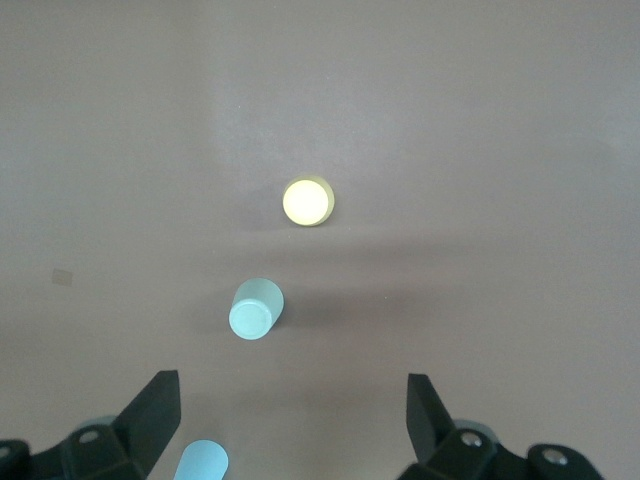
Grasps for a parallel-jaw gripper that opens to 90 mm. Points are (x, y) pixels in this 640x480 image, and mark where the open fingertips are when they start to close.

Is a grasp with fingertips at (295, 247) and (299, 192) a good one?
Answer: No

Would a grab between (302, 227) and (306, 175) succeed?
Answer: Yes

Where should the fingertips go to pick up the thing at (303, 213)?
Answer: [[287, 179], [325, 223]]

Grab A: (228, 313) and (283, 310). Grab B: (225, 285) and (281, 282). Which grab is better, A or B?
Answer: A

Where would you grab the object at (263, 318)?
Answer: [[229, 295], [281, 322]]

